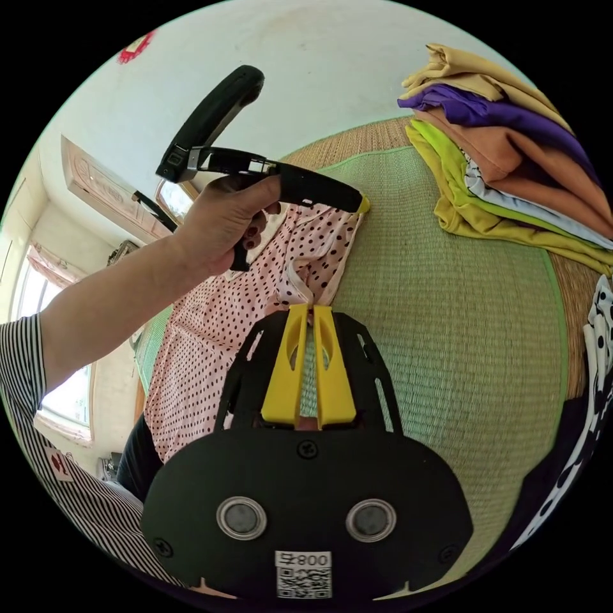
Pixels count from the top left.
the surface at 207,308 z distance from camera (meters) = 0.317
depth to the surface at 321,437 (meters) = 0.047
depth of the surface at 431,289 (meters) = 0.127
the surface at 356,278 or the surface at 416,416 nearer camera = surface at 416,416
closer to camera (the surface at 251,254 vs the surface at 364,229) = surface at 364,229
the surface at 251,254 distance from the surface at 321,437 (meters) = 0.312
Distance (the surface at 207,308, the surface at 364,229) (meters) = 0.306
